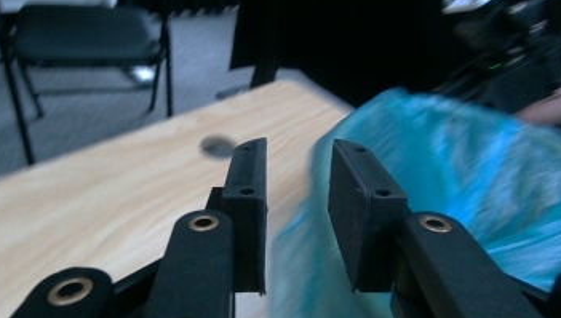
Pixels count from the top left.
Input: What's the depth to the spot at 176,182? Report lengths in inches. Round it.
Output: Looks like 16 inches.
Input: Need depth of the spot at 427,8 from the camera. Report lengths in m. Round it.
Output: That's 1.14 meters.
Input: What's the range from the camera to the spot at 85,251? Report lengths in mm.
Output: Somewhere near 308 millimeters.
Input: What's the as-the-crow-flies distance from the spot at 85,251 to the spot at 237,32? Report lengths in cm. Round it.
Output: Close to 128 centimeters.
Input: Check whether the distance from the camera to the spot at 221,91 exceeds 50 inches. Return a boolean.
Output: true
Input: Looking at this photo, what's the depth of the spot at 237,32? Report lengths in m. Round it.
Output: The spot at 237,32 sits about 1.44 meters away.
